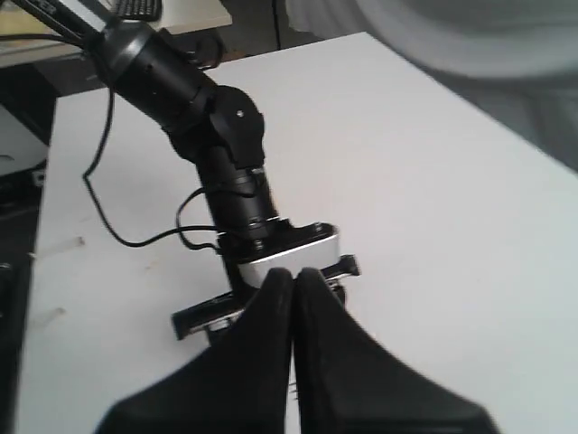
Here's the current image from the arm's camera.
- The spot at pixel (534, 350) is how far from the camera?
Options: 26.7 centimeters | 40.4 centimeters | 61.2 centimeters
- 40.4 centimeters
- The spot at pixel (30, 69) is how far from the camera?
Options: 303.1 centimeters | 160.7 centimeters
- 160.7 centimeters
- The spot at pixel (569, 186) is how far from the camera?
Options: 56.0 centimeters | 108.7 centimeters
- 56.0 centimeters
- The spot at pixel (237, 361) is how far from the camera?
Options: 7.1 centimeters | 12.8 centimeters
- 7.1 centimeters
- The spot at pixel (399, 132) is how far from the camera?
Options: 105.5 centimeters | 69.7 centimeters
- 69.7 centimeters
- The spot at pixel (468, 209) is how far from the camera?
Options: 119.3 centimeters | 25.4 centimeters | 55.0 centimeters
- 55.0 centimeters
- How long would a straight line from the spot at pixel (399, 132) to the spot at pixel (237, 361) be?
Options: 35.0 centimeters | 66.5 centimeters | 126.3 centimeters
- 66.5 centimeters
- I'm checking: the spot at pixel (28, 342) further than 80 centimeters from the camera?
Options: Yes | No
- No
